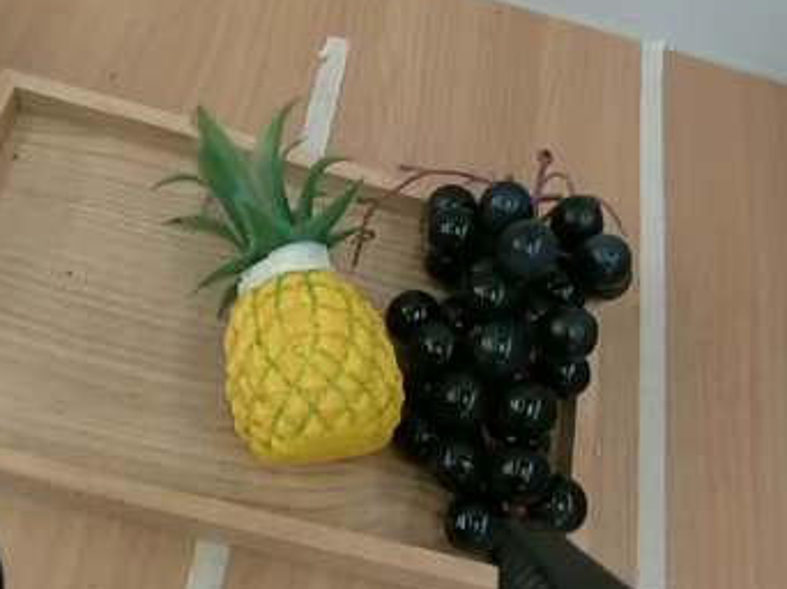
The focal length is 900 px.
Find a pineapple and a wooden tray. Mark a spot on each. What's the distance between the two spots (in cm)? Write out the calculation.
Pineapple: at (311, 360), depth ≈ 28.3 cm
Wooden tray: at (40, 353), depth ≈ 32.6 cm
Gap across the image ≈ 10.1 cm
Depth gap = 32.6 - 28.3 = 4.3 cm
Total distance = √(gap across the image² + depth gap²) = √(10.1² + 4.3²) = 11.0 cm
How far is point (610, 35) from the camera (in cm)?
47.6
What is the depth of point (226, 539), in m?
0.31
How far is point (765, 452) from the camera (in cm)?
37.6
